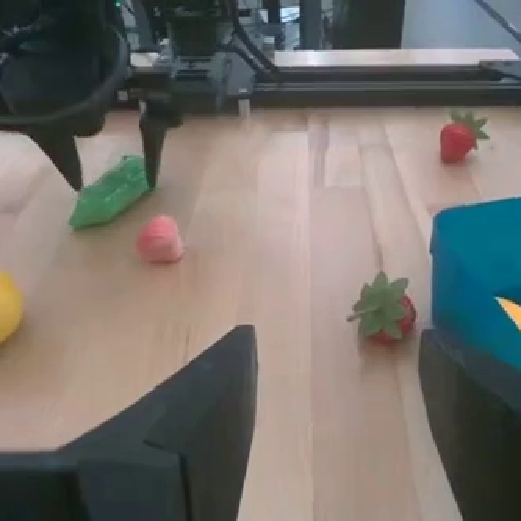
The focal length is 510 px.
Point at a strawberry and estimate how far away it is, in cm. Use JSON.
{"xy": [385, 312], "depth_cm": 29.3}
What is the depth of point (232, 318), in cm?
32.3
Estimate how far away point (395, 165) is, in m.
0.462
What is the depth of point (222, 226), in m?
0.398
